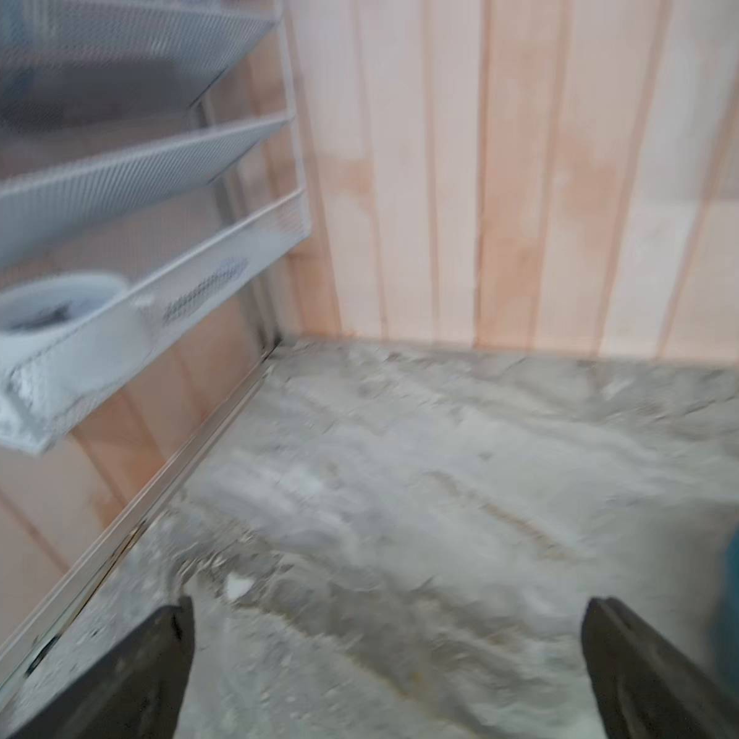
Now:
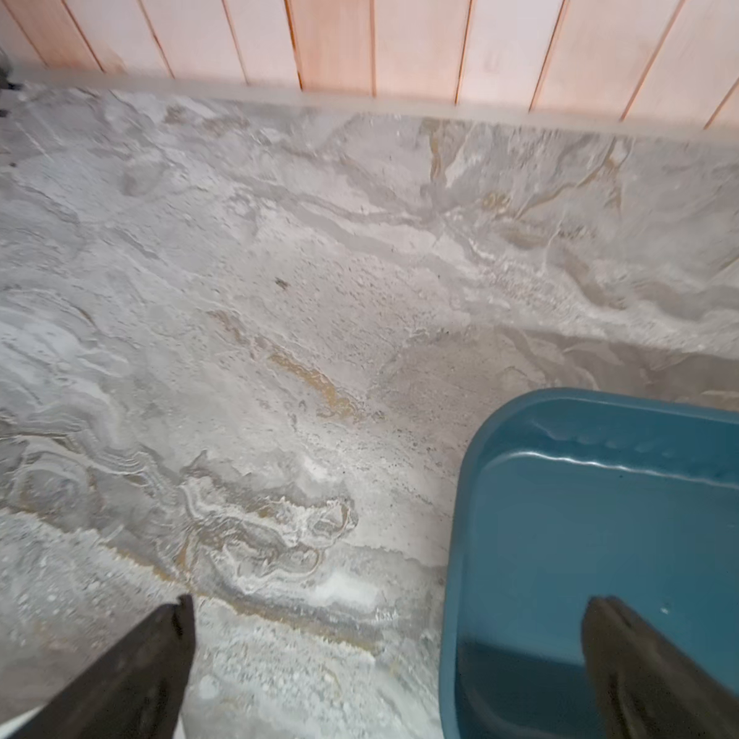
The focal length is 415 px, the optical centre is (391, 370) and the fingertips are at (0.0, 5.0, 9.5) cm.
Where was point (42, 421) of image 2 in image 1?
[294, 541]
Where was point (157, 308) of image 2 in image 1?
[386, 467]
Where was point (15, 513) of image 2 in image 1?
[265, 613]
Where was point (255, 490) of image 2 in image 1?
[483, 618]
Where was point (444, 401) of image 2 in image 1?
[655, 555]
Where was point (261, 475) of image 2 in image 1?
[488, 604]
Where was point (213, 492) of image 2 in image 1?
[443, 615]
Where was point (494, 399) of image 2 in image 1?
[709, 558]
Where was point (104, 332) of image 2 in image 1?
[344, 481]
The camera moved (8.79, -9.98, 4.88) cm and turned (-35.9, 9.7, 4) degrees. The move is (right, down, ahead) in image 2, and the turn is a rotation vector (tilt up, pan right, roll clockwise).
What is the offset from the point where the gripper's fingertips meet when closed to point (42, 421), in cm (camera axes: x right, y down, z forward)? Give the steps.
In image 1: (294, 541)
Lens distortion: small
Without the rotation = (294, 541) rotated by (35.9, -9.7, -4) degrees = (225, 281)
Shift in x = 225 - 42 = 183 px
Pixels from centre = 225 - 391 = -166 px
Depth = (focal length * move right - pixels from centre * move ahead) / shift = (415 * 8.79 - (-166) * 4.88) / 183 = (3647.85 - (-810.08)) / 183 = 4457.93 / 183 = 24.4 cm
Right of the camera ~ -20.6 cm
Down from the camera ~ 2.8 cm
From the fingertips = (right, down, depth) - fingertips = (-20.6, 2.8, 24.4) - (0.0, 5.0, 9.5) = (-20.6, -2.2, 14.9) cm
Between the fingers? no
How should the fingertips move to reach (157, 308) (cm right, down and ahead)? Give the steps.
In image 1: (386, 467)
Lens distortion: small
Without the rotation = (386, 467) rotated by (35.9, -9.7, -4) degrees = (308, 198)
Shift in x = 308 - 157 = 151 px
Pixels from centre = 308 - 391 = -83 px
Depth = (focal length * move right - pixels from centre * move ahead) / shift = (415 * 8.79 - (-83) * 4.88) / 151 = (3647.85 - (-405.04)) / 151 = 4052.89 / 151 = 26.8 cm
Right of the camera ~ -15.1 cm
Down from the camera ~ -3.8 cm
From the fingertips = (right, down, depth) - fingertips = (-15.1, -3.8, 26.8) - (0.0, 5.0, 9.5) = (-15.1, -8.8, 17.3) cm
Between the fingers? no
